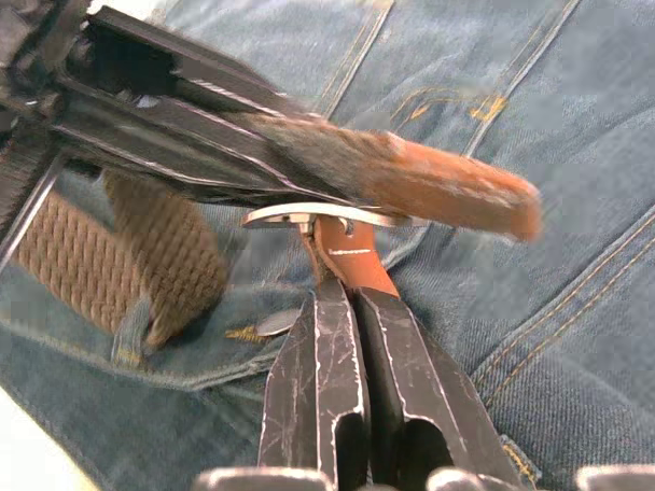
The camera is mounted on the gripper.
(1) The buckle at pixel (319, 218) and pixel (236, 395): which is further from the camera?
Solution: The farther one is pixel (236, 395).
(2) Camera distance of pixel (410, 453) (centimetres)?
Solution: Pixel (410, 453) sits about 6.3 centimetres away.
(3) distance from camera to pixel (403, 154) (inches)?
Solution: It's about 3.3 inches away.
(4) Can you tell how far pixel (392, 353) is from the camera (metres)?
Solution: Estimated at 0.068 metres.
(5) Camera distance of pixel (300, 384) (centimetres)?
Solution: It's about 6.4 centimetres away.
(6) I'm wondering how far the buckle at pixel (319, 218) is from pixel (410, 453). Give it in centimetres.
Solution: They're about 5.6 centimetres apart.
